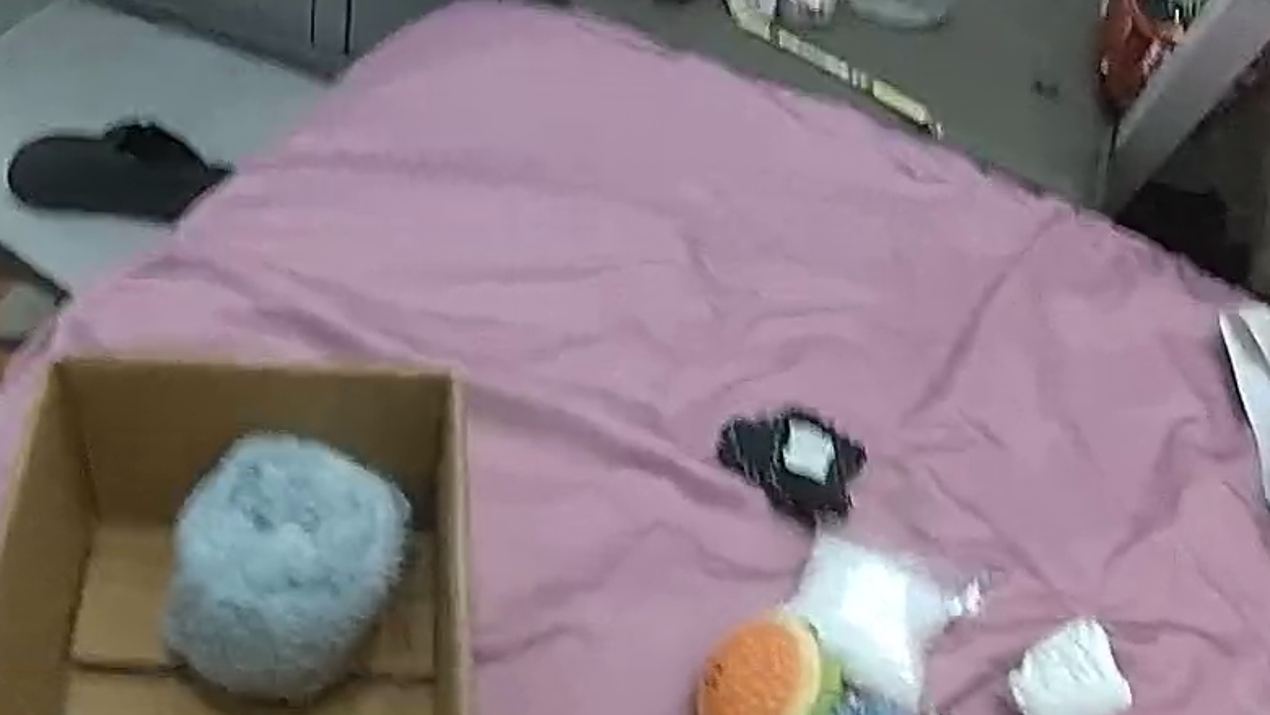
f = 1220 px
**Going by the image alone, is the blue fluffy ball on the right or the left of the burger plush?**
left

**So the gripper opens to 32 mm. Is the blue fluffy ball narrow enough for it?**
no

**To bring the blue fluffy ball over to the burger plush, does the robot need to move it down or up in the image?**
down

